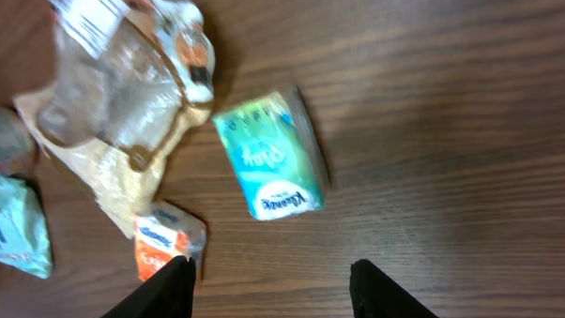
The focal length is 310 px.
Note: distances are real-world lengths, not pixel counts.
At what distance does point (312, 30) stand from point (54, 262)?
403 millimetres

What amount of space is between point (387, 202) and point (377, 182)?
0.014 metres

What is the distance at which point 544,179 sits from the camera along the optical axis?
15.9 cm

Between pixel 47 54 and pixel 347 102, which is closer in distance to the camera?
pixel 347 102

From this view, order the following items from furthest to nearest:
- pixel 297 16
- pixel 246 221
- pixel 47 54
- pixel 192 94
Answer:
1. pixel 47 54
2. pixel 246 221
3. pixel 192 94
4. pixel 297 16

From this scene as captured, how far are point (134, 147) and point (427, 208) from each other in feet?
0.680

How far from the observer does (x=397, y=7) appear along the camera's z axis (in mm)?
158

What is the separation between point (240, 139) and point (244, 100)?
36 millimetres

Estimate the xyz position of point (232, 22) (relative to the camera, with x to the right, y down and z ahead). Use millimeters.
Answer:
(-32, -86, 191)

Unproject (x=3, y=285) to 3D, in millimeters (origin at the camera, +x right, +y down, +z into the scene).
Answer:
(-411, 187, 439)

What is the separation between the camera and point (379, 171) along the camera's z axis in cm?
18.8

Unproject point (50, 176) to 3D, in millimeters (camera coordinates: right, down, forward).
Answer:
(-242, 19, 312)

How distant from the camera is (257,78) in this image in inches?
7.76

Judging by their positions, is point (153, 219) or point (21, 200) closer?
point (153, 219)

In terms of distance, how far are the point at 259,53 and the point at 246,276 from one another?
0.587 ft

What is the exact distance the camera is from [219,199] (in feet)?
0.788

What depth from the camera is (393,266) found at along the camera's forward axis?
205mm

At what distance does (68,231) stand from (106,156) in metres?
0.167

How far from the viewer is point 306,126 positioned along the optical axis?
0.598 feet

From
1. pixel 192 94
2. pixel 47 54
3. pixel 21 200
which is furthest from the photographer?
pixel 21 200

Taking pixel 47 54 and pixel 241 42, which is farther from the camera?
pixel 47 54

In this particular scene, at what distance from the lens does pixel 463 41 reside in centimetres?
15.2

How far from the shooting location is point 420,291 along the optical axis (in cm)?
20.3
